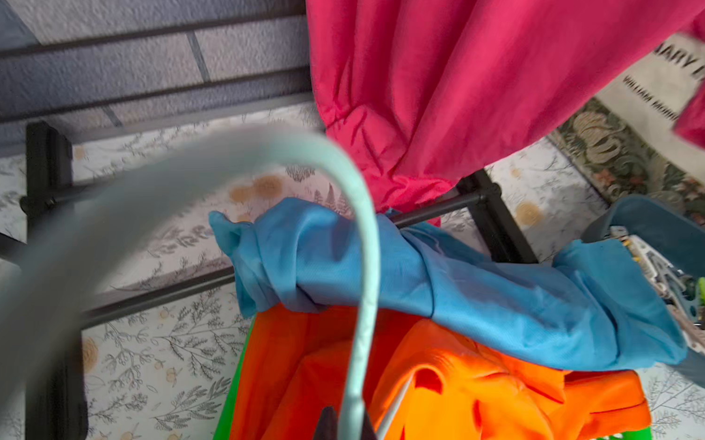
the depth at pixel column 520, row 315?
24.1 centimetres

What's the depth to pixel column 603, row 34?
21.6 centimetres

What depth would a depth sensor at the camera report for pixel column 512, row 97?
28.4 centimetres

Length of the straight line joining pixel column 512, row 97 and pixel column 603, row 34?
7.4 centimetres

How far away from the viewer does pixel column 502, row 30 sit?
24.9 centimetres

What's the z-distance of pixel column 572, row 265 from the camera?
36.4 centimetres

